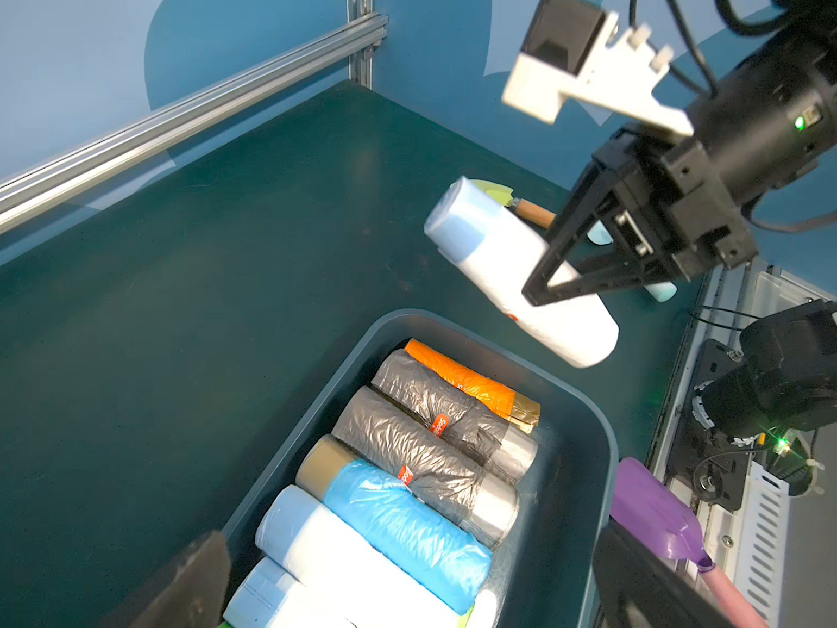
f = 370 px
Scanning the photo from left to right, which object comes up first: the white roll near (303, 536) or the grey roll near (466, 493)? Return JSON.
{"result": "the white roll"}
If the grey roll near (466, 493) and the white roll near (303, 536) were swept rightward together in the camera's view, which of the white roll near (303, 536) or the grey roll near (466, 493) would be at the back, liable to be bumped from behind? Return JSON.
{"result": "the white roll"}
